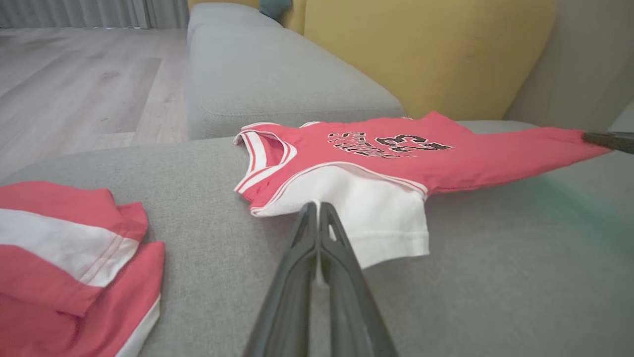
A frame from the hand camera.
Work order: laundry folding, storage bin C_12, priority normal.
<question>So is the spot seen at (426,55) further from the camera than 0.97 metres, would you say?</question>
<answer>no</answer>
<question>Along the viewing direction, how far away is the spot at pixel (156,261) in metres?</question>
<answer>0.180 metres</answer>
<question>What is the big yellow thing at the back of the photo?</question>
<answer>It looks like a padded back cushion of a sofa.</answer>
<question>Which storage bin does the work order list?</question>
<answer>The work order lists storage bin C_12.</answer>
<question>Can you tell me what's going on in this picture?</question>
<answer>A dark gripper points at a red and white garment on a grey sofa, while another gripper tip at the right holds one end of it and more red and white fabric lies at the left.</answer>
<question>Depth estimate for the spot at pixel (535,18), please. Answer in metres.</question>
<answer>0.539 metres</answer>
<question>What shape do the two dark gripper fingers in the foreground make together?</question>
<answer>A narrow upside-down V</answer>
